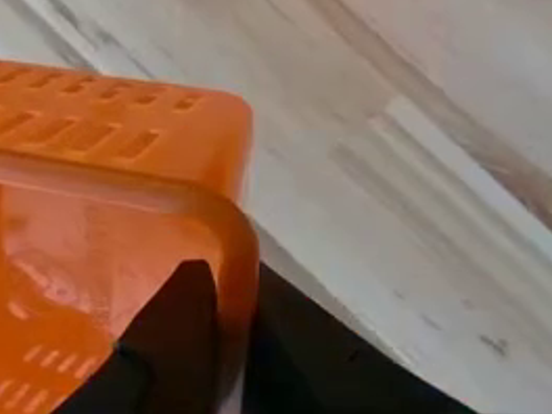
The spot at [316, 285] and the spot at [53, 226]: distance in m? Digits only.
0.167
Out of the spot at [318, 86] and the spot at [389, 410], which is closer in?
spot at [389, 410]
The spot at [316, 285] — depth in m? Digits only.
0.310
